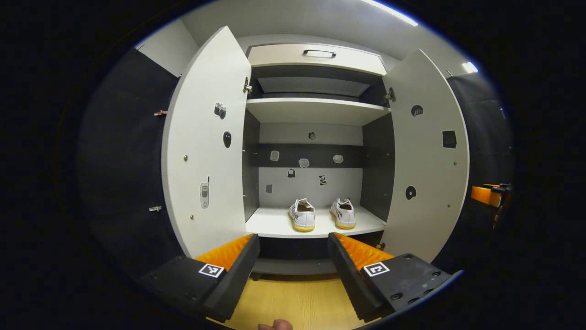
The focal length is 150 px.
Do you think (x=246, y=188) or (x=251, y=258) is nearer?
(x=251, y=258)

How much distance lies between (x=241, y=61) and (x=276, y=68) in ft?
0.532

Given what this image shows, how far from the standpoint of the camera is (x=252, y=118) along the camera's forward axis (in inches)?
21.03

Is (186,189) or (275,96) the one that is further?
(275,96)

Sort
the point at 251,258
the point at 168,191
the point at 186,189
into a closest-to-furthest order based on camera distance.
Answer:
the point at 251,258 < the point at 168,191 < the point at 186,189

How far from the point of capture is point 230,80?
274 mm

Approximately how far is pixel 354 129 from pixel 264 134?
441 millimetres

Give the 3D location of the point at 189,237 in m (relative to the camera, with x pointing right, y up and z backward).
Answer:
(-0.154, -0.121, -0.154)

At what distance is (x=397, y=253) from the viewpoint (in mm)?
269

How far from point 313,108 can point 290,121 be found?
16.9 cm

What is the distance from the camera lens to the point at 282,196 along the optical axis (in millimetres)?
667

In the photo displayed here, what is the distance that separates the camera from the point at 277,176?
2.177 ft

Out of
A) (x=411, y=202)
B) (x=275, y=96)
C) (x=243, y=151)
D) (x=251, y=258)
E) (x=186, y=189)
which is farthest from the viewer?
(x=275, y=96)

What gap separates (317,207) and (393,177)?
37.4 centimetres

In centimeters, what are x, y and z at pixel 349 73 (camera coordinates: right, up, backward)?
(21.9, 40.0, -41.9)

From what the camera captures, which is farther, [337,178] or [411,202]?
[337,178]

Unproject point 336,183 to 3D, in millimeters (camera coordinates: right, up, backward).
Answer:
(211, -92, -668)

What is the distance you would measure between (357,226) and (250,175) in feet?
1.434

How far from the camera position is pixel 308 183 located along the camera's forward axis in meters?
0.667

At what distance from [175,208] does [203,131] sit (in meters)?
0.148

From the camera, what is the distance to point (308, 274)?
371 mm

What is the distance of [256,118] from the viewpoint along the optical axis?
0.583 m

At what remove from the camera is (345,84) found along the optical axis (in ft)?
1.720
